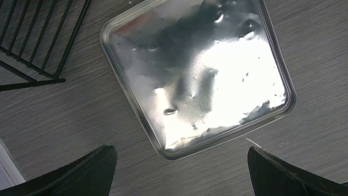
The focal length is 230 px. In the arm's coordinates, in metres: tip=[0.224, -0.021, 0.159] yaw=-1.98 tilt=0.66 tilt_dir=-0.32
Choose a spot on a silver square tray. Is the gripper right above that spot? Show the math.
Silver square tray: pixel (198, 67)
Spot straight below the gripper: (190, 111)
Offset right in the image ~ 0.008 m
Offset up in the image ~ 0.054 m
Image right, in the arm's axes = (cos(yaw), sin(yaw)) = (cos(-1.98), sin(-1.98)) = (-0.398, -0.917)
Image up, in the arm's axes = (-sin(yaw), cos(yaw)) = (0.917, -0.398)
Move = offset right * image right + offset up * image up = 0.008 * (-0.398, -0.917) + 0.054 * (0.917, -0.398) = (0.046, -0.029) m
Target = tip + move = (0.224, -0.021) + (0.046, -0.029) = (0.270, -0.050) m
Length of the move = sqrt(0.046**2 + (-0.029)**2) = 0.054 m
Lined up (within 0.02 m)? 0.054 >= 0.02, so no
